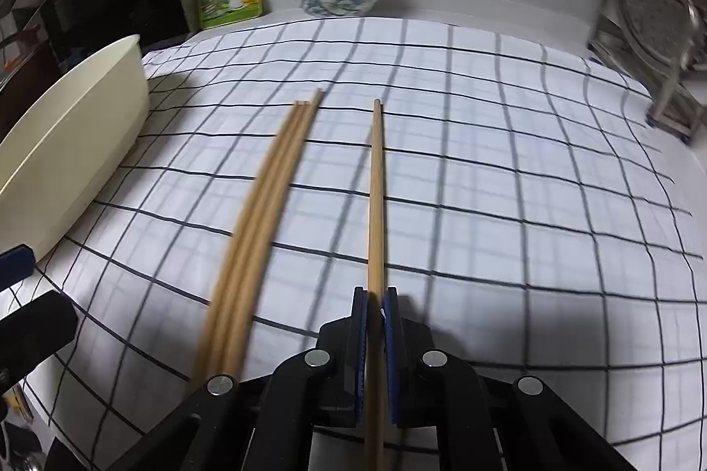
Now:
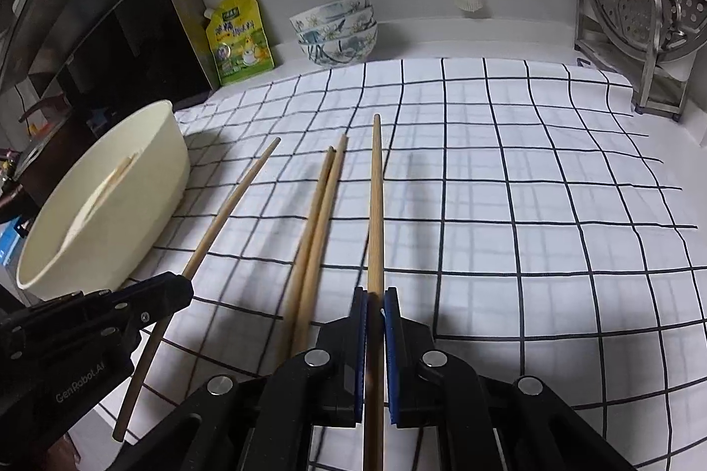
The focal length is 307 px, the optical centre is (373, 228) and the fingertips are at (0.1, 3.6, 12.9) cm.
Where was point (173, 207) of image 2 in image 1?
[122, 155]
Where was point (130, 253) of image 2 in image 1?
[69, 207]
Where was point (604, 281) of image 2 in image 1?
[616, 305]
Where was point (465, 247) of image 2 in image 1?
[465, 243]
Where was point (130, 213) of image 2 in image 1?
[69, 159]
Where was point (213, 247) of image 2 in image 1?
[157, 208]
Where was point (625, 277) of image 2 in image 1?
[636, 303]
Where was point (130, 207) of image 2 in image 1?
[73, 152]
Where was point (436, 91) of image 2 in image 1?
[440, 58]
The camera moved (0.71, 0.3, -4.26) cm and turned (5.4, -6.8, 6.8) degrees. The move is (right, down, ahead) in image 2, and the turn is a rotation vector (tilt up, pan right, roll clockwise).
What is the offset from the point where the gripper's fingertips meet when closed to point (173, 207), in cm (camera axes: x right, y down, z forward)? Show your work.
Match in image 1: (122, 155)
Lens distortion: too large to triangulate
Estimated depth ≈ 25.4 cm
Right of the camera ≈ -19.5 cm
Down from the camera ≈ -2.1 cm
From the fingertips = (right, down, depth) - fingertips = (-19.5, -2.1, 25.4) - (0.1, 3.6, 12.9) = (-19.6, -5.7, 12.5) cm
Would closing now pinch that exact spot? no
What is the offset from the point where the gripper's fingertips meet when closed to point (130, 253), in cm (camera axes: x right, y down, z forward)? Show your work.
Match in image 1: (69, 207)
Lens distortion: too large to triangulate
Estimated depth ≈ 20.7 cm
Right of the camera ≈ -21.4 cm
Down from the camera ≈ 2.2 cm
From the fingertips = (right, down, depth) - fingertips = (-21.4, 2.2, 20.7) - (0.1, 3.6, 12.9) = (-21.5, -1.4, 7.8) cm
Would closing now pinch that exact spot? no
